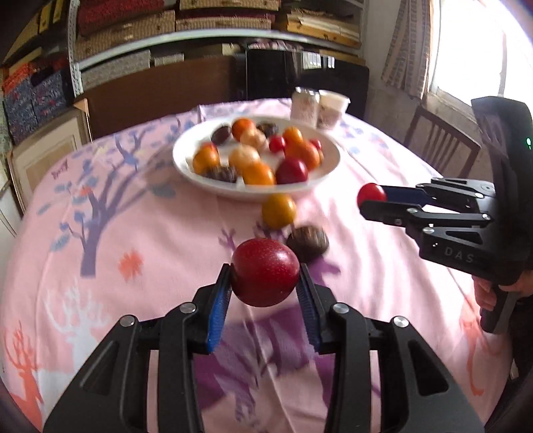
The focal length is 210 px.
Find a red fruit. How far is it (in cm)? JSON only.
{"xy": [265, 271], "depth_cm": 9.9}
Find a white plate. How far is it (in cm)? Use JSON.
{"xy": [199, 134], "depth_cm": 32.8}
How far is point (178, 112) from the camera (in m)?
0.913
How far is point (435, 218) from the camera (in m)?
0.099
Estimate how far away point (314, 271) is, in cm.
18.8
